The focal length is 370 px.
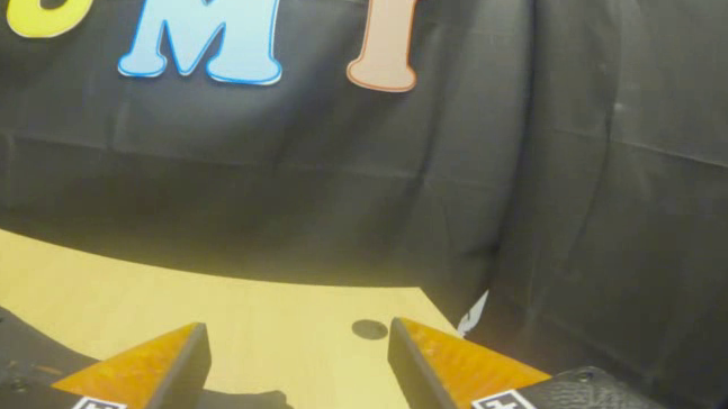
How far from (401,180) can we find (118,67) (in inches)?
26.68

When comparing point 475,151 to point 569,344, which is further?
point 475,151

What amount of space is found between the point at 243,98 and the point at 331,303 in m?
0.480

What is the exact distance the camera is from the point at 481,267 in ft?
2.746

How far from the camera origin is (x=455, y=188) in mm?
795

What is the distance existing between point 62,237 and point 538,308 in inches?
42.25

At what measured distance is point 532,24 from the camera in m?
0.758

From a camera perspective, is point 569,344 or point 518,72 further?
point 518,72

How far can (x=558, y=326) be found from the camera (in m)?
0.625

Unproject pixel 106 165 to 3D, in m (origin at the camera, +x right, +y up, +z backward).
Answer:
(-0.544, 0.091, -0.648)

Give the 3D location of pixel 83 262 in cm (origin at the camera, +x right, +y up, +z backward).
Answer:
(-50.7, -13.2, -53.3)

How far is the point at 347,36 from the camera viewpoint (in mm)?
705

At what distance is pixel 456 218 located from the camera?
2.645 ft

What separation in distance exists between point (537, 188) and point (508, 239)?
150mm

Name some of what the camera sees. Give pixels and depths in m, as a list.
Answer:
- table [208,309]: 0.503 m

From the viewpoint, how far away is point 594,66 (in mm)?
609

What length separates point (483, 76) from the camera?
76.4cm
